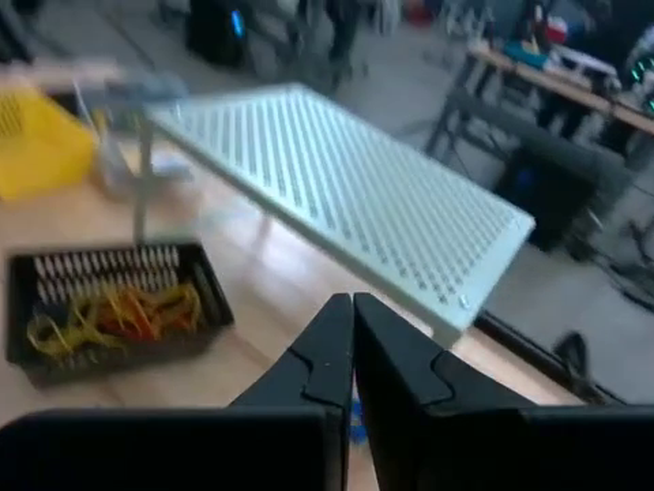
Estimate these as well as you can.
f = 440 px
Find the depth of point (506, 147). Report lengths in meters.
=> 3.294
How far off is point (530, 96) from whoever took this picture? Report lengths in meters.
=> 3.397
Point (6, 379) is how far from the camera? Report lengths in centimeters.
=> 31.8
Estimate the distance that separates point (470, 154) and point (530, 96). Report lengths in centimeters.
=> 63.4
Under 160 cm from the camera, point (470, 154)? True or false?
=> False
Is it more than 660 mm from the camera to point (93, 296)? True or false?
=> False
